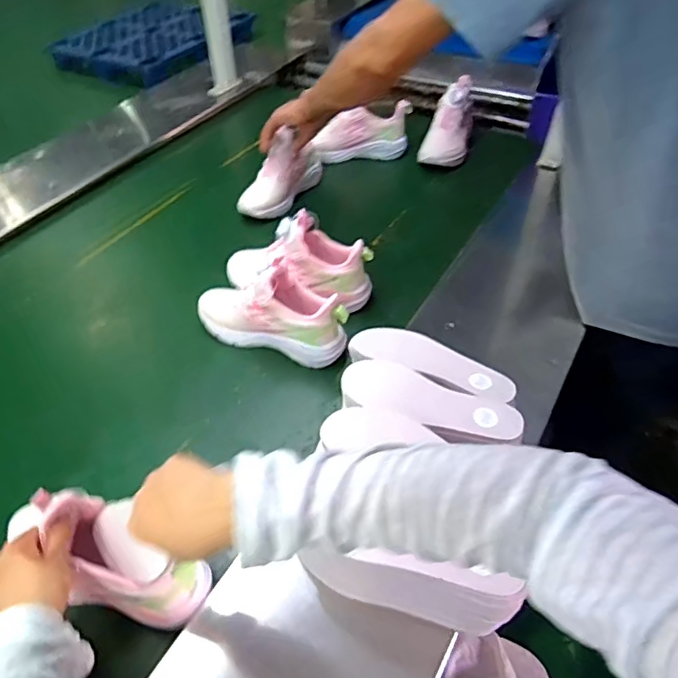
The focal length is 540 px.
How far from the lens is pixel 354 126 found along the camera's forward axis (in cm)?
123.2

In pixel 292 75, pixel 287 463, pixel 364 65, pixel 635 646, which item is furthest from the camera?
pixel 292 75

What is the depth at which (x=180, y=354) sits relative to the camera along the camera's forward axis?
2.747 ft

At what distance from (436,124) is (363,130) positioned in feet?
0.512

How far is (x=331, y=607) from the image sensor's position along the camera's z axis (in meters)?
0.602

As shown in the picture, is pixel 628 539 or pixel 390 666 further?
pixel 390 666

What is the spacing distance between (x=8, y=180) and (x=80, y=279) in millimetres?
360

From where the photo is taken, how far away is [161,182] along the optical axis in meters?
1.247

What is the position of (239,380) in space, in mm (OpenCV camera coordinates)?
(-151, 65, 789)

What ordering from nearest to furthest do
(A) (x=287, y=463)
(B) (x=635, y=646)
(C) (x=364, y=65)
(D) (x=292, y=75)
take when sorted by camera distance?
(B) (x=635, y=646) < (A) (x=287, y=463) < (C) (x=364, y=65) < (D) (x=292, y=75)

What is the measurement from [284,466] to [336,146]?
1023 mm

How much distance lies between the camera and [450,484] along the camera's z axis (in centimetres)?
33.2

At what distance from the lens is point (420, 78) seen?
150.2 centimetres

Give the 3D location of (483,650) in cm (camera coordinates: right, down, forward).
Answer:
(17.8, 38.8, 64.1)

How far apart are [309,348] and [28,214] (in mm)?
713

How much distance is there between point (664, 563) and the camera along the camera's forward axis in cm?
25.7

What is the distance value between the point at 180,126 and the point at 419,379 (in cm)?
108.7

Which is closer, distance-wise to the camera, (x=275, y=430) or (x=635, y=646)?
(x=635, y=646)

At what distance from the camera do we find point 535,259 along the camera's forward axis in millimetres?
1192

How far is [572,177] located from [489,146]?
0.600 m

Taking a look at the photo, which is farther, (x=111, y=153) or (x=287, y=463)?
(x=111, y=153)

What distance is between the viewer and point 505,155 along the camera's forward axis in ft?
4.380

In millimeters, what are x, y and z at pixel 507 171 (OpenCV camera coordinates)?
(389, -384, 1330)
